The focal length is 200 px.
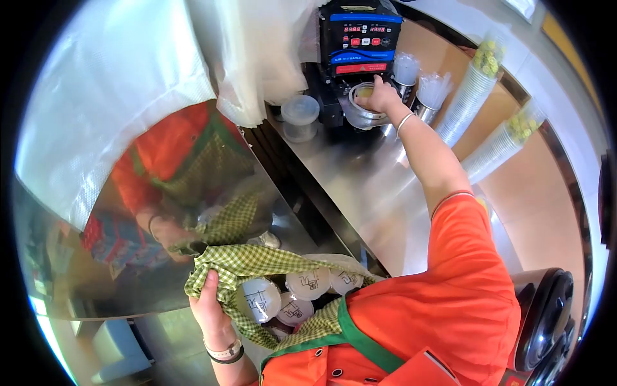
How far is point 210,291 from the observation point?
0.220 m

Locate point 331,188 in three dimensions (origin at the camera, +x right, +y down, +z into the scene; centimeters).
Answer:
(7.1, -4.9, 83.7)

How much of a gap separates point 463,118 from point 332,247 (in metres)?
1.009

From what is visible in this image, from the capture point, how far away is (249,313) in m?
0.307

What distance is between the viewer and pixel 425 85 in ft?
1.426

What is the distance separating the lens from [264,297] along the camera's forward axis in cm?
32.2

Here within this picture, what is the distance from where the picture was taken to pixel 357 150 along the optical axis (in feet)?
2.309

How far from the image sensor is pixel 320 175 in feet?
2.608

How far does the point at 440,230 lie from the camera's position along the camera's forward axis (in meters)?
0.218

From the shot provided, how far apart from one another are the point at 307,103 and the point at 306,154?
0.211 metres

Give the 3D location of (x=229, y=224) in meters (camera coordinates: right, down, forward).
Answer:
(-0.135, 0.040, 0.292)

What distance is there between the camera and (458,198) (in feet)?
0.701

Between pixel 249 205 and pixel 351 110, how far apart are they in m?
0.352

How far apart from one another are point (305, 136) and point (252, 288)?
0.507 metres

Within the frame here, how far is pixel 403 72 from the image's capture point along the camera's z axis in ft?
1.552

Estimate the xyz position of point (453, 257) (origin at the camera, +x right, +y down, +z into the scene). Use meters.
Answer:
(0.165, 0.069, 0.184)
